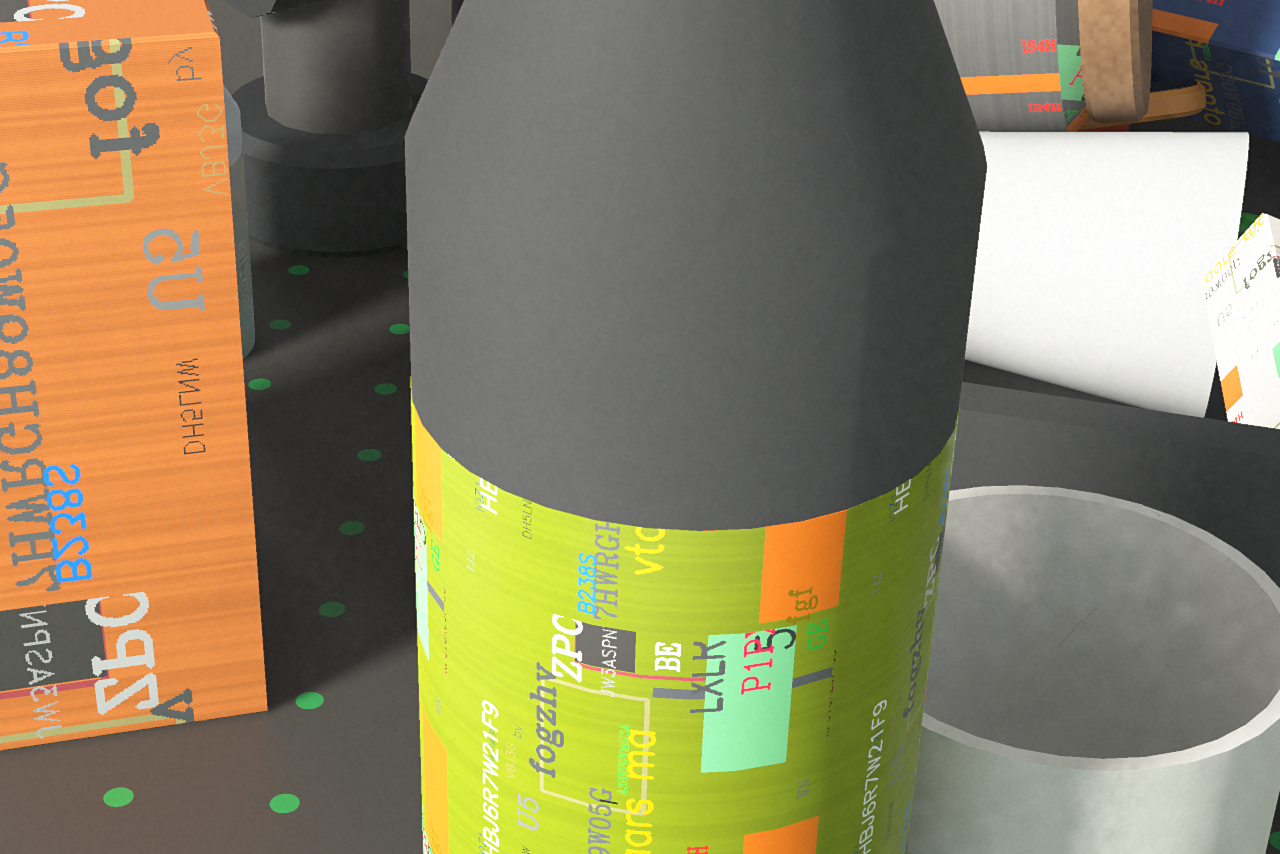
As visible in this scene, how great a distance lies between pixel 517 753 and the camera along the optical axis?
12.03 inches

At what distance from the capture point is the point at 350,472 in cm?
56.9

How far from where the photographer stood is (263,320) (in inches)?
25.07

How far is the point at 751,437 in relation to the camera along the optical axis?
0.272 m

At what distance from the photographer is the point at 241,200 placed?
0.598m

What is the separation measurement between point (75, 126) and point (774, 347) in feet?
0.617

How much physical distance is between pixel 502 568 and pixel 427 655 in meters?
0.033

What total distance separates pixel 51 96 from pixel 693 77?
0.183 meters

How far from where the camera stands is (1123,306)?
21.96 inches

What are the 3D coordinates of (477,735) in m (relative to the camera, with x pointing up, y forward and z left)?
(-0.043, 0.310, 0.023)

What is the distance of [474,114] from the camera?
27.1 centimetres

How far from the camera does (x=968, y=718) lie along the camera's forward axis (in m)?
0.452

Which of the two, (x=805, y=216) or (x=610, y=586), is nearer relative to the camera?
(x=805, y=216)

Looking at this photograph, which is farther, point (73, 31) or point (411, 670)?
point (411, 670)

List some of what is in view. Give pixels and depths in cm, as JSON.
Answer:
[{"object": "cup", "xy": [1105, 260], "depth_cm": 55.7}]

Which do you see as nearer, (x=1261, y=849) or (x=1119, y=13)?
(x=1261, y=849)

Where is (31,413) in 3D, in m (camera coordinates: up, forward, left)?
(0.003, 0.432, 0.118)

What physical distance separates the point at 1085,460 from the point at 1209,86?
0.228 metres
